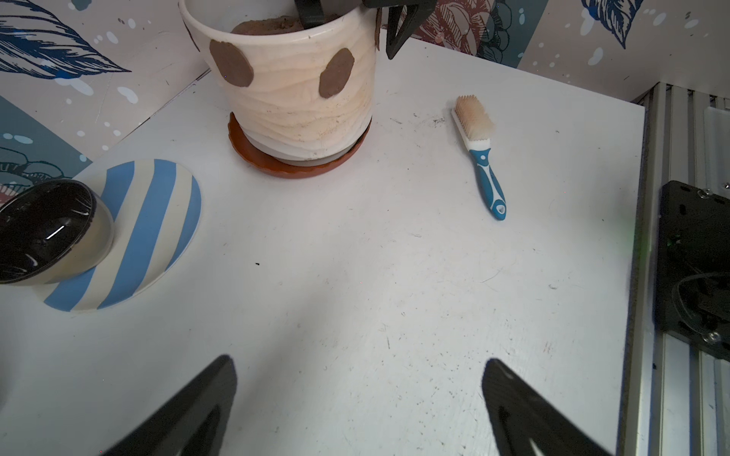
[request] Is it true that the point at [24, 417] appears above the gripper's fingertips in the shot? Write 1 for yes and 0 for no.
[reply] 0
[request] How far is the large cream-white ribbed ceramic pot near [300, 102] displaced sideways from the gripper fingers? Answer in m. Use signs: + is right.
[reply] -0.059
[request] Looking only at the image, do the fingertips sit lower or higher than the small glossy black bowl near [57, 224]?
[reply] lower
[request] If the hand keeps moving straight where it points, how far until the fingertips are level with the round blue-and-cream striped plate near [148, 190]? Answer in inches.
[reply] 10.8
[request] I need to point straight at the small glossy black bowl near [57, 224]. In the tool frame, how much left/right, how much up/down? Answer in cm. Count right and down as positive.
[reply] (-35.3, 4.7)
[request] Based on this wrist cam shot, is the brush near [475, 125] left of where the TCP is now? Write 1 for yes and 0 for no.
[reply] 0
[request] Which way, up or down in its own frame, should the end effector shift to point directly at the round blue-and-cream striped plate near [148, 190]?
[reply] down
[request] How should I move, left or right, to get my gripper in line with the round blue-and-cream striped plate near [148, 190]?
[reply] left
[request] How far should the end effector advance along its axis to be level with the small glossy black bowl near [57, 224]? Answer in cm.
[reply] 20.3
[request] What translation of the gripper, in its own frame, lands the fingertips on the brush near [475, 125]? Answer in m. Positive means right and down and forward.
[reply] (0.161, -0.040, 0.315)
